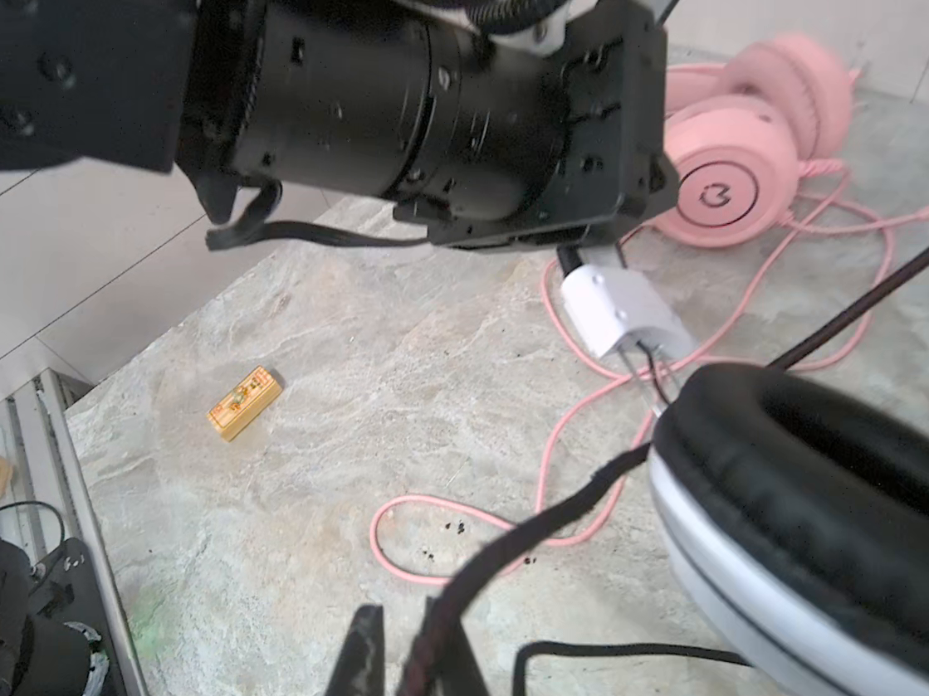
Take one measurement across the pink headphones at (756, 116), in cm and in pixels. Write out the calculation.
True size ≈ 13.8 cm
Opposite edges: (743, 240), (765, 42)
Size in the image = √((765 − 743)² + (240 − 42)²) = 199 px
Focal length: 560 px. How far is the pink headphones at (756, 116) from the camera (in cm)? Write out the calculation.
Depth = focal length × true size ÷ size in the image = 560 × 13.8 ÷ 199 = 38.8 cm
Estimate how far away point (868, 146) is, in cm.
45.4
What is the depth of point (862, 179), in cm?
43.7
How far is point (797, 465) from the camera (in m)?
0.126
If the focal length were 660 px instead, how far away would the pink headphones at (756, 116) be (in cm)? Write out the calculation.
Depth = focal length × true size ÷ size in the image = 660 × 13.8 ÷ 199 = 45.8 cm
